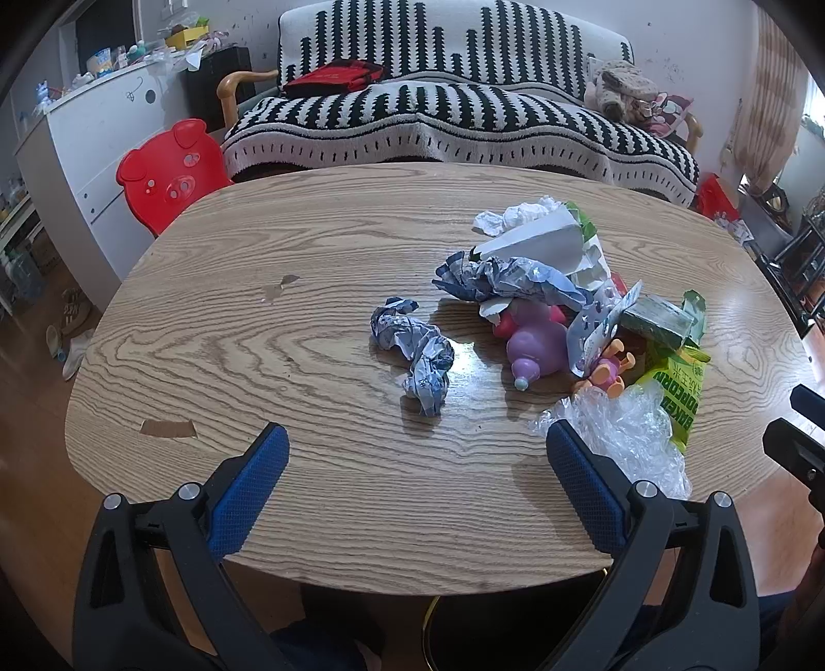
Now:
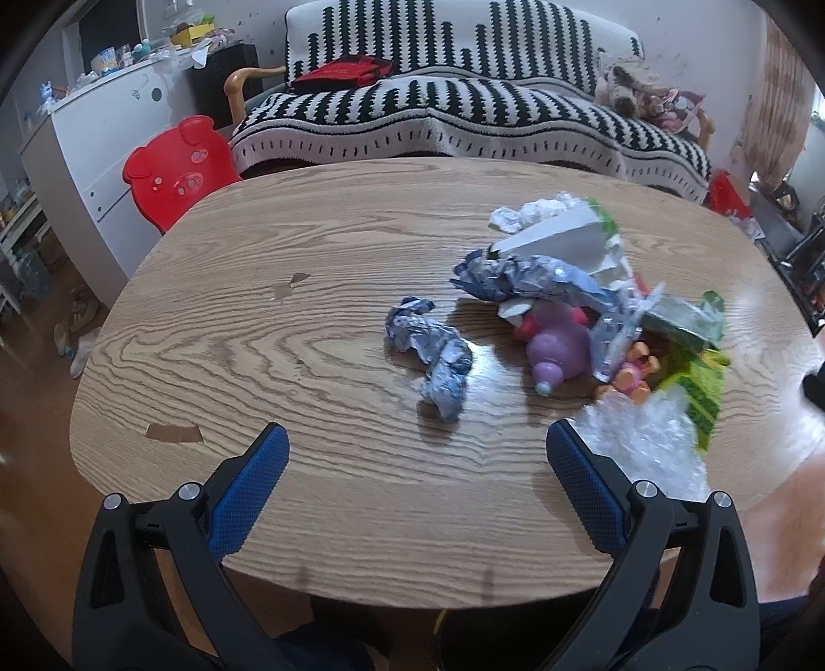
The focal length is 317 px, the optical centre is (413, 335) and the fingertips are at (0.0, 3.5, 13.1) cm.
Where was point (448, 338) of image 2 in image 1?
[430, 335]
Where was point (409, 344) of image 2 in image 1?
[393, 342]
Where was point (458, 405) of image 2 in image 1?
[439, 399]
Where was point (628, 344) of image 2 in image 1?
[605, 341]
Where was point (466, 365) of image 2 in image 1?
[447, 361]
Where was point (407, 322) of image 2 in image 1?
[391, 321]
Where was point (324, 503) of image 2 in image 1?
[313, 493]
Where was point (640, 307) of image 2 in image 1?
[617, 306]
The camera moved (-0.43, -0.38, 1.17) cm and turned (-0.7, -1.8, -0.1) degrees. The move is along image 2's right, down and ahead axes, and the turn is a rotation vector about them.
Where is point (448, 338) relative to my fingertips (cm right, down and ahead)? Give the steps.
Same point in image 1: (430, 335)
Lens distortion: small
Corrected for the turn = (430, 335) rotated by (0.7, 1.8, 0.1) degrees = (440, 331)
Shift in x = 440 − 448 = -8 px, too small to triangulate
Depth ≈ 20.2 cm
Right of the camera = (x − centre x) × depth / focal length = (448 − 413) × 20.2 / 317 = 2.2 cm
Down from the camera = (y − centre y) × depth / focal length = (338 − 335) × 20.2 / 317 = 0.2 cm
From the fingertips = (right, down, depth) − fingertips = (2.2, 0.2, 20.2) − (0.0, 3.5, 13.1) = (2.2, -3.3, 7.1) cm
Between the fingers? no
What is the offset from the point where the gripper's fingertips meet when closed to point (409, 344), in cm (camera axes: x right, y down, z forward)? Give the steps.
Same point in image 1: (393, 342)
Lens distortion: small
Corrected for the turn = (393, 342) rotated by (0.7, 1.8, 0.1) degrees = (403, 338)
Shift in x = 403 − 409 = -6 px, too small to triangulate
Depth ≈ 22.4 cm
Right of the camera = (x − centre x) × depth / focal length = (409 − 413) × 22.4 / 317 = -0.3 cm
Down from the camera = (y − centre y) × depth / focal length = (344 − 335) × 22.4 / 317 = 0.6 cm
From the fingertips = (right, down, depth) − fingertips = (-0.3, 0.6, 22.4) − (0.0, 3.5, 13.1) = (-0.3, -2.9, 9.3) cm
Between the fingers? no
